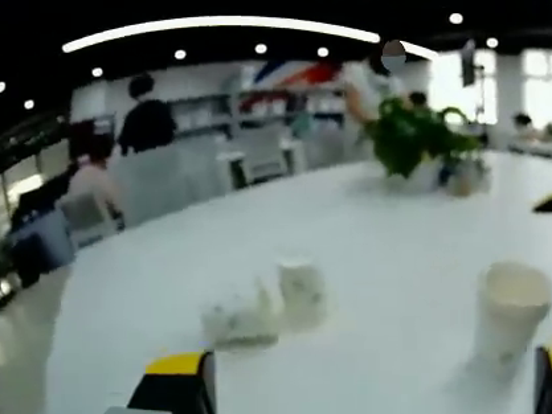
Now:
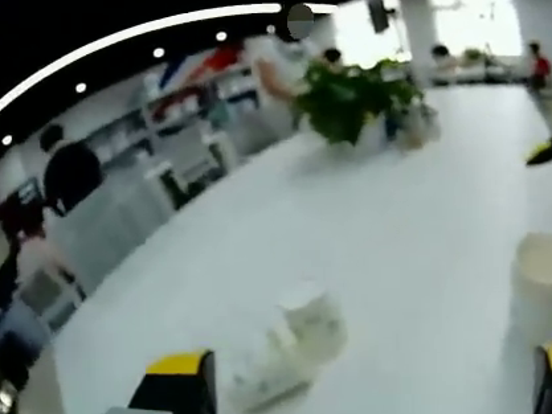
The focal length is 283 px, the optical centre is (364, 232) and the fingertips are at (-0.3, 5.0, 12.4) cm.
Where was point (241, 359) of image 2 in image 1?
[228, 294]
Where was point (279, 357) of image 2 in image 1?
[259, 305]
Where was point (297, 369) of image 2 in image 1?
[268, 322]
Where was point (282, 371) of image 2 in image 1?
[255, 316]
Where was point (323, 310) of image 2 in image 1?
[312, 281]
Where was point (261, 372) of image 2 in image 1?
[238, 309]
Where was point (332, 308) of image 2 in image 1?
[320, 282]
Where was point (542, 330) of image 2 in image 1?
[508, 355]
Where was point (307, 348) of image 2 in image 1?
[291, 314]
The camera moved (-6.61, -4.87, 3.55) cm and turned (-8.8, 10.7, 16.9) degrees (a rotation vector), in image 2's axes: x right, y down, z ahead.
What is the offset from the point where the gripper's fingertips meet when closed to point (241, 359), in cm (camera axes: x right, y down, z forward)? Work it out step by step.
Same point in image 1: (228, 294)
Lens distortion: too large to triangulate
Depth by eye ≈ 25.6 cm
Right of the camera ≈ -13.0 cm
Down from the camera ≈ 13.4 cm
From the fingertips = (right, down, depth) - fingertips = (-13.0, 13.4, 25.6) - (-0.3, 5.0, 12.4) = (-12.7, 8.4, 13.2) cm
If I closed now, would that point be between the fingertips? no
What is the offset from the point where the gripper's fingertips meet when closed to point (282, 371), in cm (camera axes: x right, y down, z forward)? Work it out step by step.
Same point in image 1: (255, 316)
Lens distortion: too large to triangulate
Depth by eye ≈ 24.8 cm
Right of the camera ≈ -8.2 cm
Down from the camera ≈ 13.8 cm
From the fingertips = (right, down, depth) - fingertips = (-8.2, 13.8, 24.8) - (-0.3, 5.0, 12.4) = (-7.9, 8.8, 12.4) cm
If I closed now, would that point be between the fingertips? no
